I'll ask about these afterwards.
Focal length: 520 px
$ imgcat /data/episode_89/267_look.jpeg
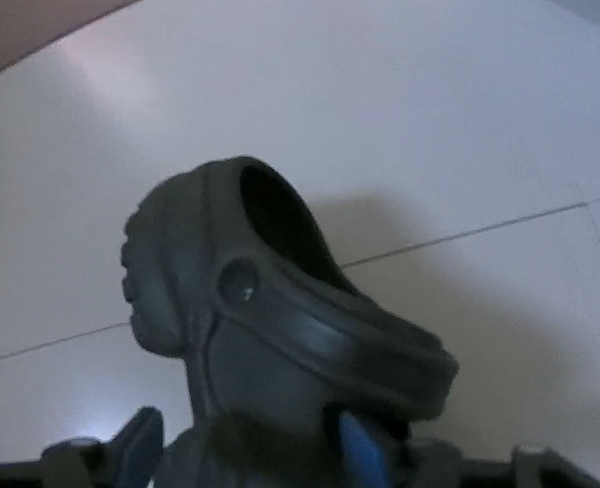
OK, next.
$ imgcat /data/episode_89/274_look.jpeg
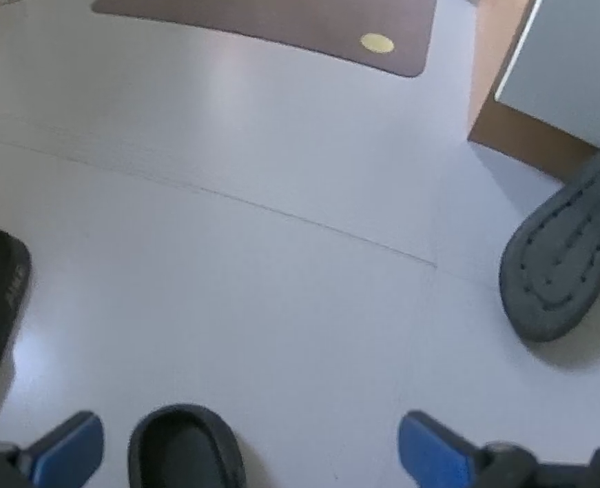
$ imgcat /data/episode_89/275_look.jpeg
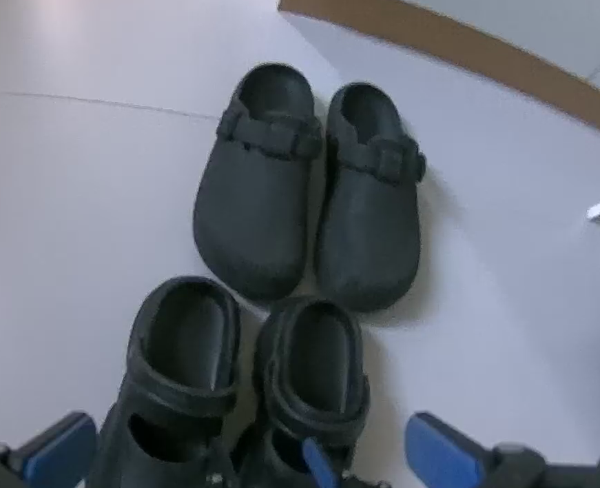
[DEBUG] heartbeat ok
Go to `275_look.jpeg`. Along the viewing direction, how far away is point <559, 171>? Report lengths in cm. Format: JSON {"value_cm": 72.6}
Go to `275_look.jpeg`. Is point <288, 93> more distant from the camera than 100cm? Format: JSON {"value": false}
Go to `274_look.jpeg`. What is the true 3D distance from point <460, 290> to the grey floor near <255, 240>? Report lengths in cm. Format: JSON {"value_cm": 23.4}
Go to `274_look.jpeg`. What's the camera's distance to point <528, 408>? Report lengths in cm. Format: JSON {"value_cm": 48.0}
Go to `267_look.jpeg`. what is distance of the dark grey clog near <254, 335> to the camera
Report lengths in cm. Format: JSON {"value_cm": 13.9}
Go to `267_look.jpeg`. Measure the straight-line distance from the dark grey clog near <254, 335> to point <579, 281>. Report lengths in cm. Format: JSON {"value_cm": 20.7}
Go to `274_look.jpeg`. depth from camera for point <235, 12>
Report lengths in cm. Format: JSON {"value_cm": 79.5}
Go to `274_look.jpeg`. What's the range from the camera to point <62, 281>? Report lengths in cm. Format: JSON {"value_cm": 49.4}
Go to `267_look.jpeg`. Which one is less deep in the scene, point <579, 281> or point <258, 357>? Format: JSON {"value": "point <258, 357>"}
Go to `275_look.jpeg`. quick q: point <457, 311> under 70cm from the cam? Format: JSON {"value": true}
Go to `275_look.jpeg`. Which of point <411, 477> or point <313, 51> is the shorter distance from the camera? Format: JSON {"value": "point <411, 477>"}
